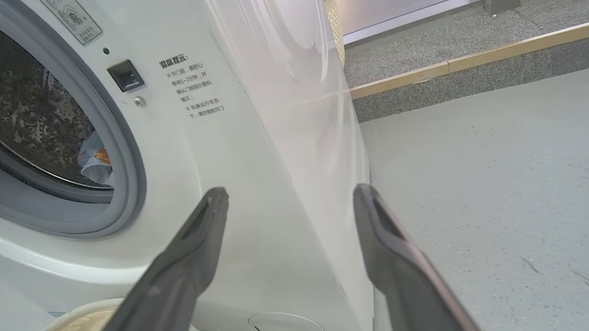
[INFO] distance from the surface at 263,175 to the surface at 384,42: 37.2 in
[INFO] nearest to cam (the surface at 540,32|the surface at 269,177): The surface at 269,177
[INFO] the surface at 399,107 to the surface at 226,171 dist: 30.3 in
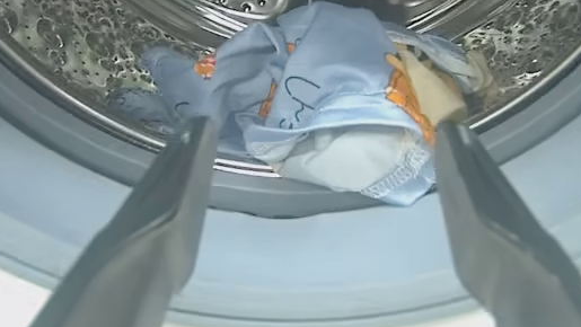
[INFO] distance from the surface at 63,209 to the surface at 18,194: 0.7 in
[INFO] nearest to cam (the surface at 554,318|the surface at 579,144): The surface at 554,318
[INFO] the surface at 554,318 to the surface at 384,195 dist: 6.7 in
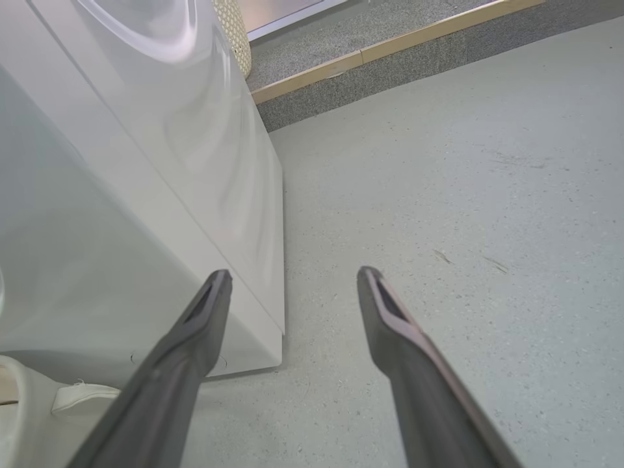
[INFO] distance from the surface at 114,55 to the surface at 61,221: 5.0 in
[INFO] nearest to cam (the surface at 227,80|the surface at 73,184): The surface at 73,184
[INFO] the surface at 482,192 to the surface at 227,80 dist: 17.5 in
